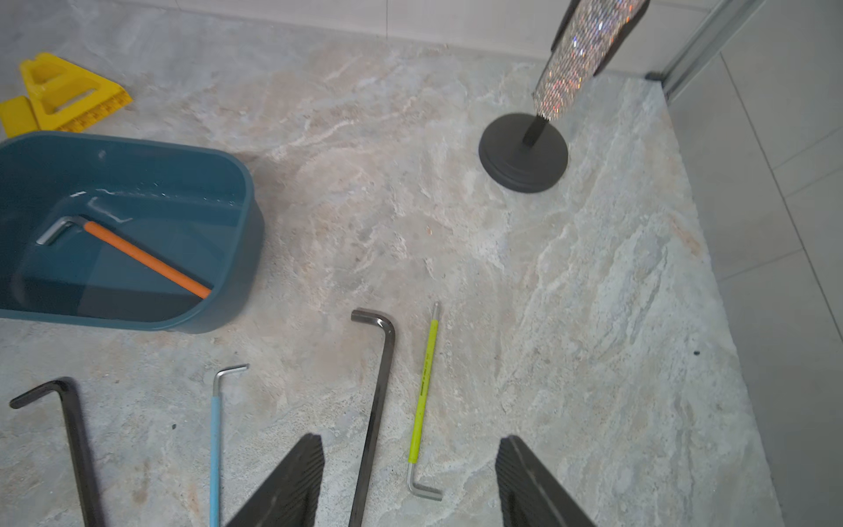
**Work out how far left or right the long black key located at x=376, y=410 is from the claw.**
Left 32 millimeters.

